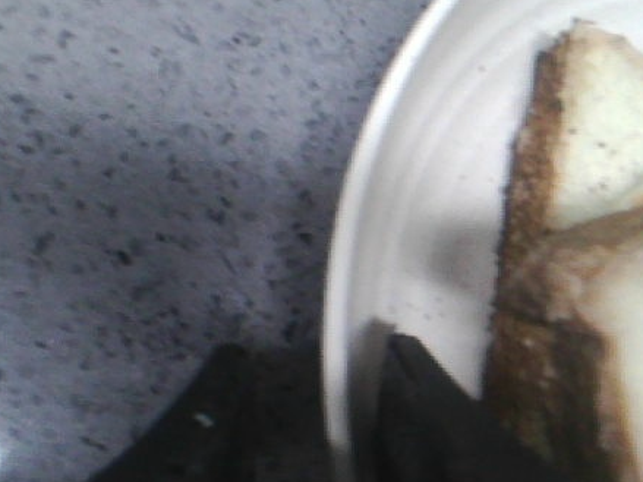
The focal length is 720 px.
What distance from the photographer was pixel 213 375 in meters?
0.104

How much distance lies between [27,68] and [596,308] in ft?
0.329

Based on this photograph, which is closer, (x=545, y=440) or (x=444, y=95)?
(x=545, y=440)

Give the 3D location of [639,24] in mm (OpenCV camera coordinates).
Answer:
(71, -48, 160)

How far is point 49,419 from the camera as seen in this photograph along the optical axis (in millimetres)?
118

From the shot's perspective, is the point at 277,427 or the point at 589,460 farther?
the point at 277,427

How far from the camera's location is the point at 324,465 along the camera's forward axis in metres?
0.131

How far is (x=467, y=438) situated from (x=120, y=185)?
0.244 feet

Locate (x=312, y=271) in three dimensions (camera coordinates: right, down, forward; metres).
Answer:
(-0.002, 0.006, 0.136)

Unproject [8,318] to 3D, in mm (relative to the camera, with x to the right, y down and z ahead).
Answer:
(-51, 13, 118)

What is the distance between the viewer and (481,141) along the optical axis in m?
0.146

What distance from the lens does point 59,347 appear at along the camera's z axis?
12.0 cm

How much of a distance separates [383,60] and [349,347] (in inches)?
2.55

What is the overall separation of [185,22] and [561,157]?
2.94 inches

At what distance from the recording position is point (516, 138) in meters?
0.148

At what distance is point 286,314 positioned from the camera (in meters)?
0.133

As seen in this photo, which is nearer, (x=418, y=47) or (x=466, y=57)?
(x=418, y=47)

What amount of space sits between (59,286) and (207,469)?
0.055 meters

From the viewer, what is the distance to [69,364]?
0.120 metres

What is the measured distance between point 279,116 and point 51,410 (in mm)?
66

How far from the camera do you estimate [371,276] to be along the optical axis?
0.127 m
